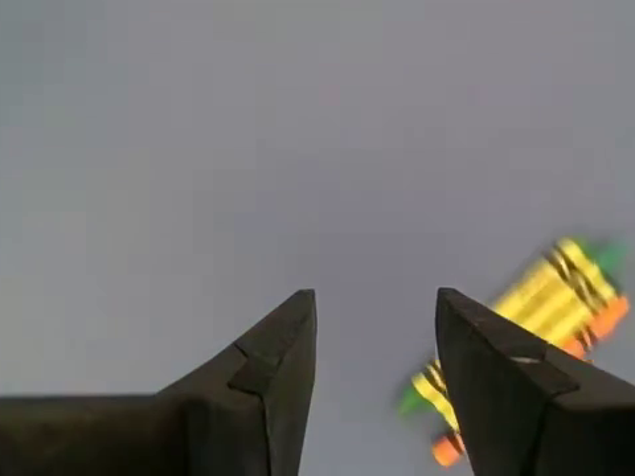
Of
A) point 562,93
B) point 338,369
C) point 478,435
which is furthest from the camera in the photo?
point 338,369

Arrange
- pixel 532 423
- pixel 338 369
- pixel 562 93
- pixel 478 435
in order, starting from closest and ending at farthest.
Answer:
pixel 532 423 < pixel 478 435 < pixel 562 93 < pixel 338 369

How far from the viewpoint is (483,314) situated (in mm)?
82

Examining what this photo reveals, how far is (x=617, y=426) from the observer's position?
0.044m

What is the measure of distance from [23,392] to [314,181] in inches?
5.84

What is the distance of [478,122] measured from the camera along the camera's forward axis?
0.148 m

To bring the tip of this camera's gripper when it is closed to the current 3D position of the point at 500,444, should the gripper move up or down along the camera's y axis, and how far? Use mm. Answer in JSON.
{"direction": "down", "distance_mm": 17}

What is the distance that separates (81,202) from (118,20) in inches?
2.63

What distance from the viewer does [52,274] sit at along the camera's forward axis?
0.560ft

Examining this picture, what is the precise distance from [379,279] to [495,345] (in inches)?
3.51

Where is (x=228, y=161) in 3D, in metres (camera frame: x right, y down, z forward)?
(-0.032, -0.028, 0.158)

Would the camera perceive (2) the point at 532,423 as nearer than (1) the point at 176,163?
Yes

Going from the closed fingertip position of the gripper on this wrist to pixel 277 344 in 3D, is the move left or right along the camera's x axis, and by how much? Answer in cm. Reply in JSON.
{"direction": "left", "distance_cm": 2.3}

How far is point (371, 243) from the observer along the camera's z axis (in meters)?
0.159

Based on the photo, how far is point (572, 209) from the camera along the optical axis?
5.92 inches

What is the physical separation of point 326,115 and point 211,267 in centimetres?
7.1

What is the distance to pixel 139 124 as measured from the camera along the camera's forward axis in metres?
0.158

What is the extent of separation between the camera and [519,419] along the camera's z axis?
6.6 centimetres

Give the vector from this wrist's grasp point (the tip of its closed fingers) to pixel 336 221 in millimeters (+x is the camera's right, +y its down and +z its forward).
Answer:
(-9, -25, 50)

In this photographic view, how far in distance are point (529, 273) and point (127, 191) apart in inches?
6.01

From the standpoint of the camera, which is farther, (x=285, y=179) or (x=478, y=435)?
(x=285, y=179)

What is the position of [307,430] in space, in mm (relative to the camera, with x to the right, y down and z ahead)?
(-4, 78, 174)

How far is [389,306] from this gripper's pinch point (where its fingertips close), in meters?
0.056

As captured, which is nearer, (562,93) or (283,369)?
(283,369)

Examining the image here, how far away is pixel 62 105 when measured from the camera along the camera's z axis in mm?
159

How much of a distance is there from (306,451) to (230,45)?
0.159 metres

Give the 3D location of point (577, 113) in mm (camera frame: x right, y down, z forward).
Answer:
(91, -44, 145)
